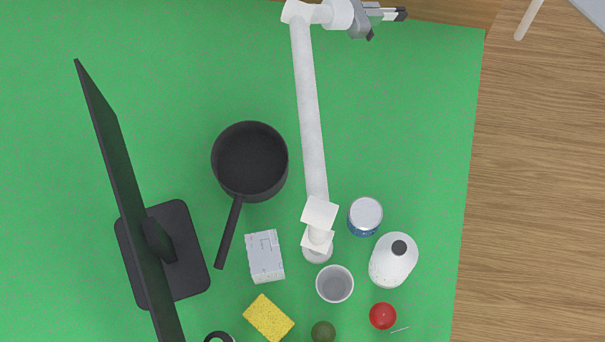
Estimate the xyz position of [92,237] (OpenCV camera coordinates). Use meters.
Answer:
(-0.468, 0.148, 2.282)

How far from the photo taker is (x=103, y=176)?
2.313m

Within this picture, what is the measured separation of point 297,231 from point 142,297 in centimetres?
37.1

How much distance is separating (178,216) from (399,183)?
50.0 cm

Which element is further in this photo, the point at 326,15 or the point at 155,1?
the point at 155,1

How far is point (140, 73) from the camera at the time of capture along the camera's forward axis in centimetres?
236.7

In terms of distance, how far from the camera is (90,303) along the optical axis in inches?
88.58

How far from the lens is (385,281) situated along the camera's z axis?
2.143 m

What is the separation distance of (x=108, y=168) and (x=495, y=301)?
58.98 inches

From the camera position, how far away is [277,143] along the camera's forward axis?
91.24 inches

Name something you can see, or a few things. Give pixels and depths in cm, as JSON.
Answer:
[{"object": "ball", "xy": [323, 332], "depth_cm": 217.6}, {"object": "bottle", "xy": [392, 259], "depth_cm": 198.7}]

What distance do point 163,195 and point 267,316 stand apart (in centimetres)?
36.3

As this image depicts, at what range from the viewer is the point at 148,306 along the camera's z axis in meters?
1.764

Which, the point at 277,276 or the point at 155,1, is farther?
the point at 155,1

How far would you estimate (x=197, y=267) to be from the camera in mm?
2255

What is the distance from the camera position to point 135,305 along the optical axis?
2.248 metres

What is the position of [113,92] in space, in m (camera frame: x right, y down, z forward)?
(-0.434, -0.180, 2.357)

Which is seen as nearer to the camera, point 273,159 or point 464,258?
point 273,159
